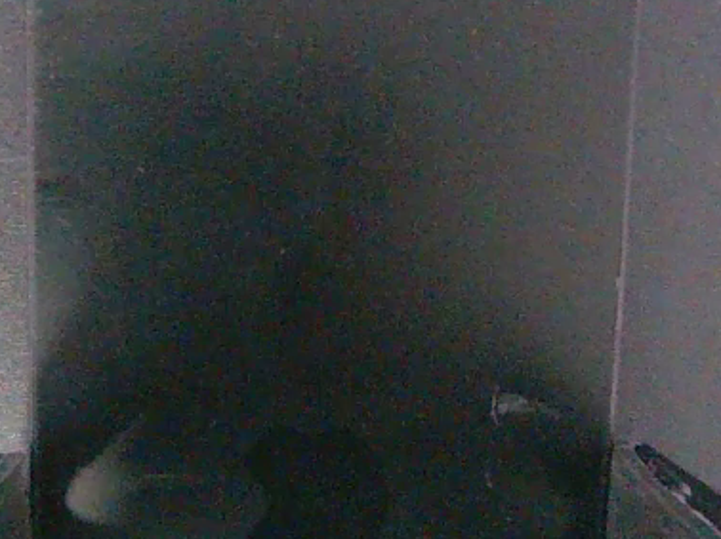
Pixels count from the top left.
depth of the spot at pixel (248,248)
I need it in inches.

about 3.6in

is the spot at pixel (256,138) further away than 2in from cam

yes

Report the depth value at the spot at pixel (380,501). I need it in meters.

about 0.096m

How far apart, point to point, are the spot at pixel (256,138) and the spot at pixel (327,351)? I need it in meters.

about 0.028m

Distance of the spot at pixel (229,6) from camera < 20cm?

yes

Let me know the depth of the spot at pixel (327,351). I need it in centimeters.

about 9.3cm

